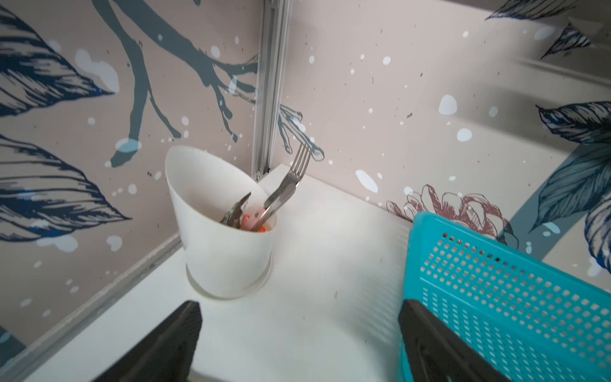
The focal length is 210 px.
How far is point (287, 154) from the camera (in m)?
0.559
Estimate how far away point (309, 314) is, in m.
0.295
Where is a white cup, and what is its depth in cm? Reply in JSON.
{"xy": [225, 238], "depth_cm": 20.7}
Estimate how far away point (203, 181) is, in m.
0.268
